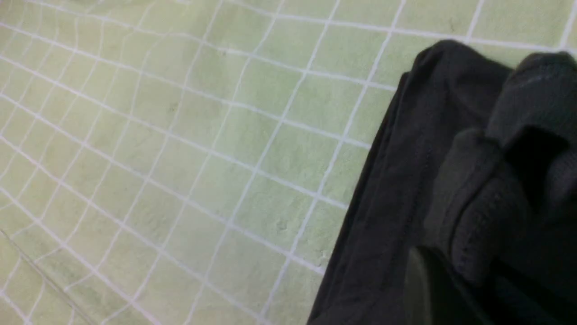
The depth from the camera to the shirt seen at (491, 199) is 97mm.
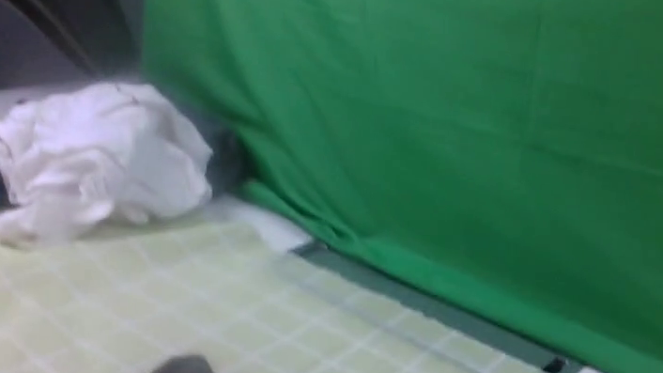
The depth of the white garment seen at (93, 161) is 793mm.
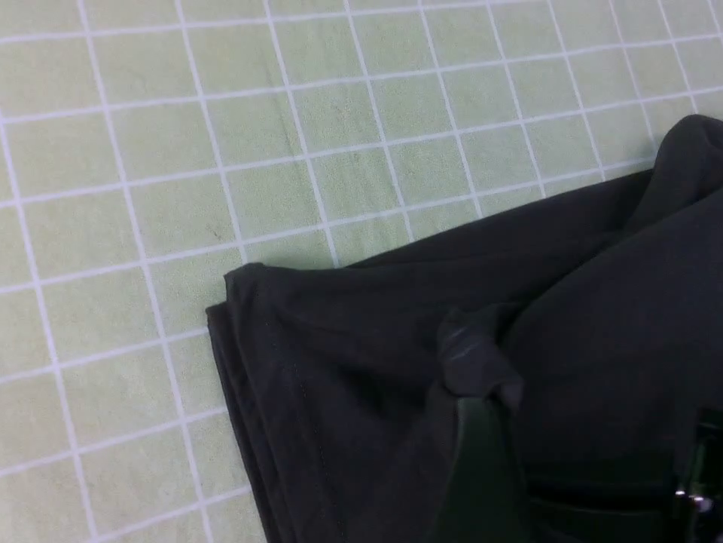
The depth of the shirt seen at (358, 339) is 348mm.
